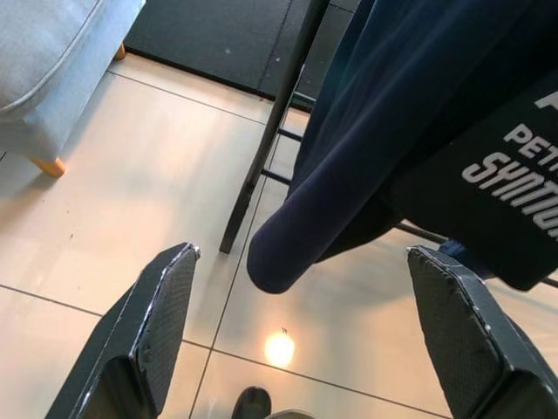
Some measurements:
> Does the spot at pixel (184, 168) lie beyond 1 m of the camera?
No
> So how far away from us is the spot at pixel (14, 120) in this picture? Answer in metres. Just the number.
0.507
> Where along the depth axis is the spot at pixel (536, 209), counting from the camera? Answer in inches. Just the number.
12.2
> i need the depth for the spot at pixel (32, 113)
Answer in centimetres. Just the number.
53.7
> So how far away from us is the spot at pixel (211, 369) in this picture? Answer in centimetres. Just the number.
69.6
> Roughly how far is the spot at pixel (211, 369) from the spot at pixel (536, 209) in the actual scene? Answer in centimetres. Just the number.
61.9
